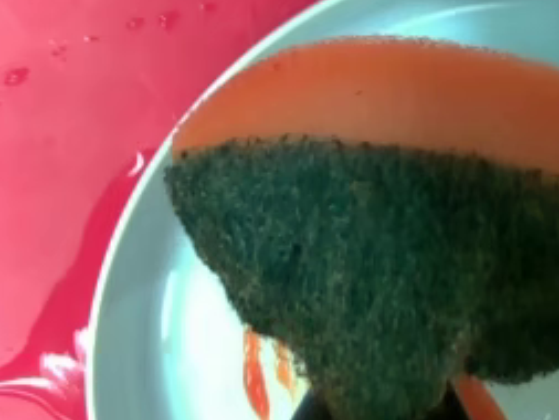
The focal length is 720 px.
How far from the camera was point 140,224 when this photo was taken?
6.35 inches

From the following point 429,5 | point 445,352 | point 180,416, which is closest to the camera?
point 445,352

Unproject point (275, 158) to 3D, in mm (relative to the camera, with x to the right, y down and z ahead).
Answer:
(0, -6, 78)

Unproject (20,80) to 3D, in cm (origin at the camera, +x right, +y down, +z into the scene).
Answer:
(-5.2, -2.7, 15.4)

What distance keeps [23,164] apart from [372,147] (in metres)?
0.106

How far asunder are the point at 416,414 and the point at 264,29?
0.099 m

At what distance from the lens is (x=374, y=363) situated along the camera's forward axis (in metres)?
0.073

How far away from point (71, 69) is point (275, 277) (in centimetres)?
9.4

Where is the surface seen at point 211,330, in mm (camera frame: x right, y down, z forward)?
(-15, 27, 172)

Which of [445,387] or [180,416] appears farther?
[180,416]

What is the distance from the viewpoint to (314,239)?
75 millimetres

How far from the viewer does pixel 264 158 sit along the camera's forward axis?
7.9cm

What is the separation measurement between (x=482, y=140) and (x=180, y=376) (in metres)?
0.120

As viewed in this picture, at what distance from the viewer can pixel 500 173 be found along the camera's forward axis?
73 mm

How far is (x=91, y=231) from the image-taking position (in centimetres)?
16.4

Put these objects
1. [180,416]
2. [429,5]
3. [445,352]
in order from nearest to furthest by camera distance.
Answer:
1. [445,352]
2. [429,5]
3. [180,416]

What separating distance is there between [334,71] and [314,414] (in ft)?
0.125

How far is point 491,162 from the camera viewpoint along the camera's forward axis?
0.239 ft

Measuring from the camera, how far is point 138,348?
17.1cm

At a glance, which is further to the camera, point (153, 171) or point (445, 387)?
point (153, 171)

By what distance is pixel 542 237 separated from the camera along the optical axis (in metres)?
0.074
